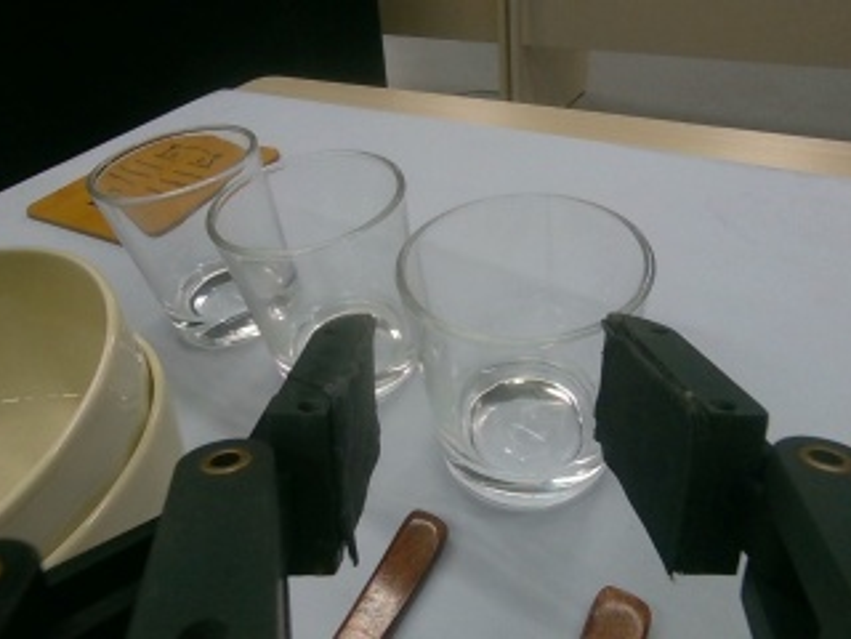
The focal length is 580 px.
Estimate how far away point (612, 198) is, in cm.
34.9
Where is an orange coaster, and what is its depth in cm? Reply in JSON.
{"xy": [65, 209], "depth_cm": 41.6}
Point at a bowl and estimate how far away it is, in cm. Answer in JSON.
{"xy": [11, 366], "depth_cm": 19.6}
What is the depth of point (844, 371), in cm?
23.0
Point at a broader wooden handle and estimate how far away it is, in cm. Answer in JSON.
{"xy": [394, 581], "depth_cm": 17.9}
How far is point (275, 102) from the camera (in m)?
0.546
